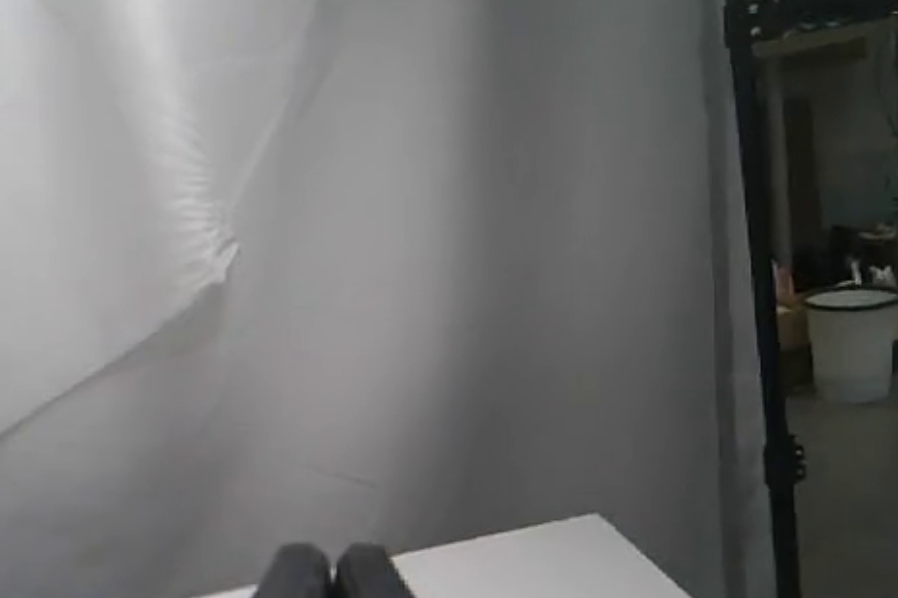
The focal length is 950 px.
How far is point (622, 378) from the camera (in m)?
0.94
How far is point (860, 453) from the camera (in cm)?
227.9
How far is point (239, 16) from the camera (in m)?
0.78
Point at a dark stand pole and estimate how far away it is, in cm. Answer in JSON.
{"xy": [761, 322], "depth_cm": 91.9}
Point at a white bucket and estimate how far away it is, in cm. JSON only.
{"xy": [854, 343], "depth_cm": 250.4}
